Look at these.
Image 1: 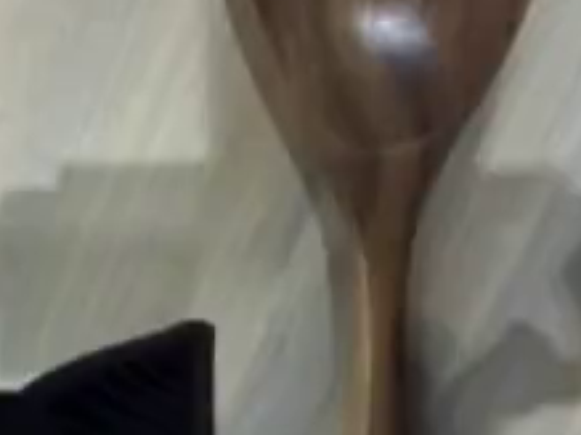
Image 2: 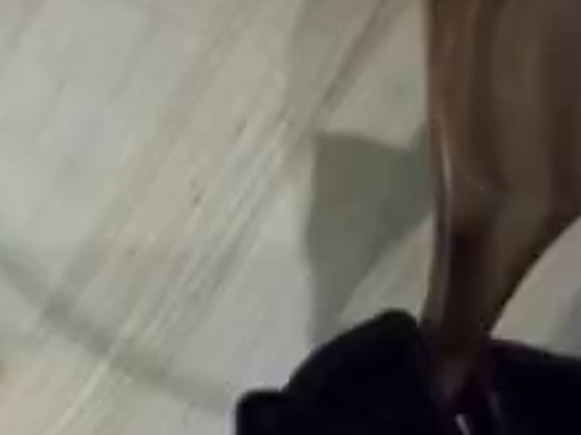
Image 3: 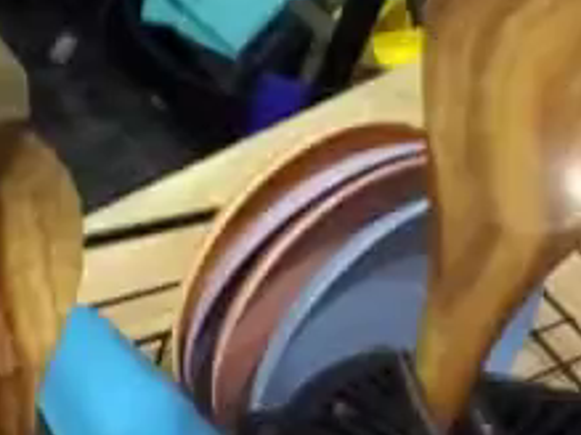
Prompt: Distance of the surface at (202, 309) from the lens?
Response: 39.3 cm

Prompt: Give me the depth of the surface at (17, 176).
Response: 27.3 cm

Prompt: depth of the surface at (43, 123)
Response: 197.1 cm

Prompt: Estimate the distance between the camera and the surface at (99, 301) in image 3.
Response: 53.7 cm

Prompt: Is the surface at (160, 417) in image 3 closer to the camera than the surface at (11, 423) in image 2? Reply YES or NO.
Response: NO

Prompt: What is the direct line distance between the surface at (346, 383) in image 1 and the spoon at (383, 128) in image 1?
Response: 7.0 cm

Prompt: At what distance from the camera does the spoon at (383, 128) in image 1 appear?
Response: 22.2 cm

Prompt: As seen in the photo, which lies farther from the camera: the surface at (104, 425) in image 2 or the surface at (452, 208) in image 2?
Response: the surface at (104, 425) in image 2

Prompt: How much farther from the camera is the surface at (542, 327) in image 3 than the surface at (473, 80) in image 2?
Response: 45.0 cm

